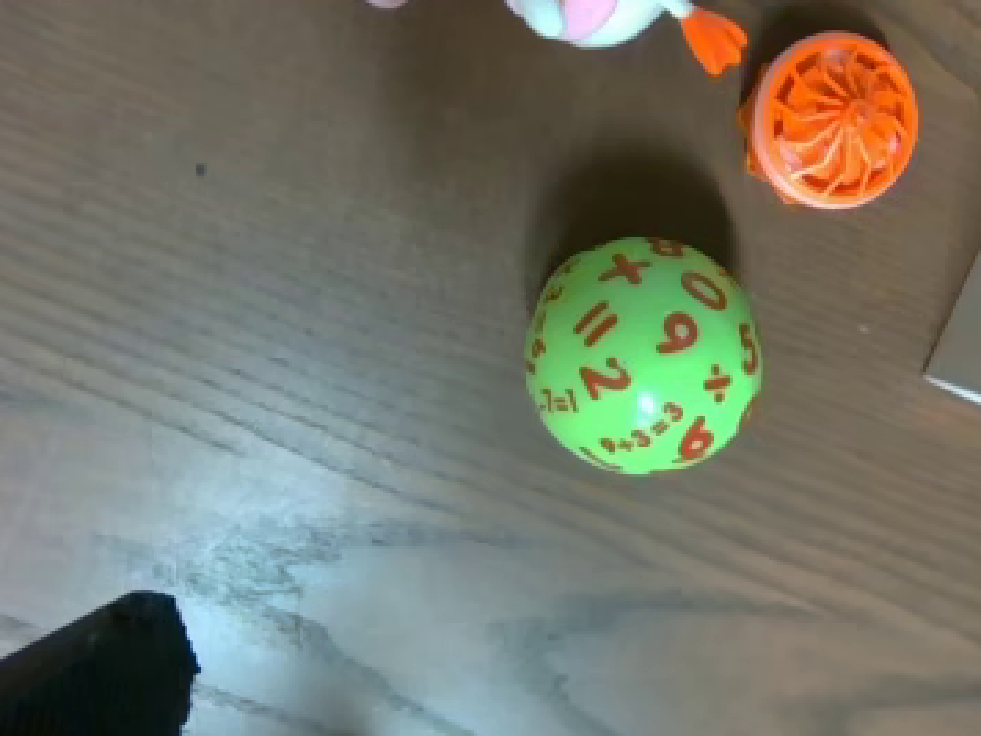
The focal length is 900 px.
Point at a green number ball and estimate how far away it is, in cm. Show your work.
Location: (643, 365)
Edges: (643, 238), (643, 472)
Span in pixels = 472 - 238 = 234 px
True span ~ 6.2 cm
Depth = focal length * true span / span in pixels = 900 * 6.2 / 234 = 23.8 cm
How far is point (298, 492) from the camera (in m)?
0.273
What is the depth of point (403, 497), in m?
0.279
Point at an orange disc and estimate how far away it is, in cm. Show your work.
Location: (828, 114)
Edges: (777, 192), (889, 52)
Span in pixels = sqrt((889 - 777)**2 + (192 - 52)**2) = 179 px
True span ~ 5.4 cm
Depth = focal length * true span / span in pixels = 900 * 5.4 / 179 = 27.2 cm
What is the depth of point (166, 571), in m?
0.269
